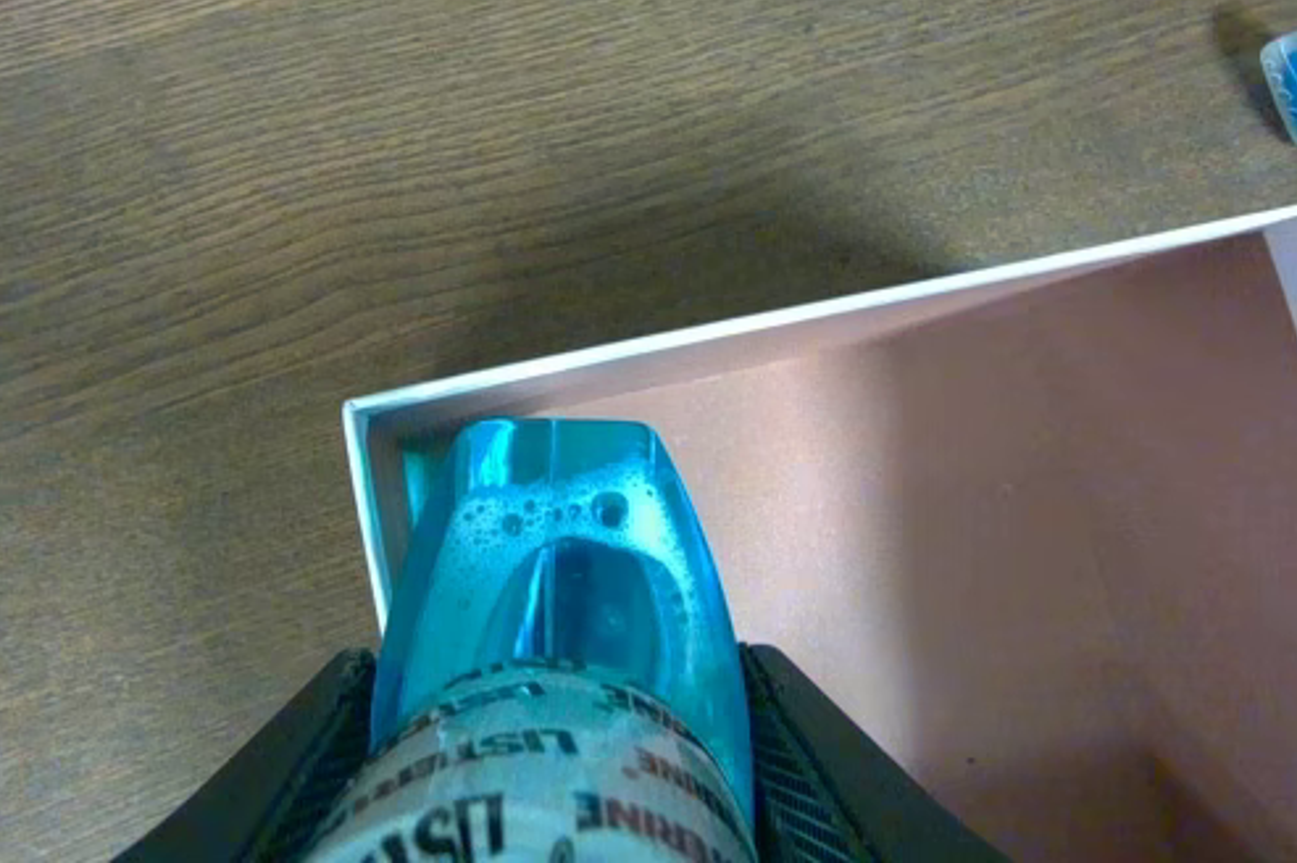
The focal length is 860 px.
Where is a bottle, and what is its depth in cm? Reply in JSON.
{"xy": [561, 748], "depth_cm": 6.6}
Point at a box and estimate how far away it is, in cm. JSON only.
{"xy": [1043, 467], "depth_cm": 25.0}
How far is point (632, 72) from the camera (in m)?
0.256
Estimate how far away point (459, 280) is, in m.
0.243
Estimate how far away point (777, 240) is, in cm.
25.3
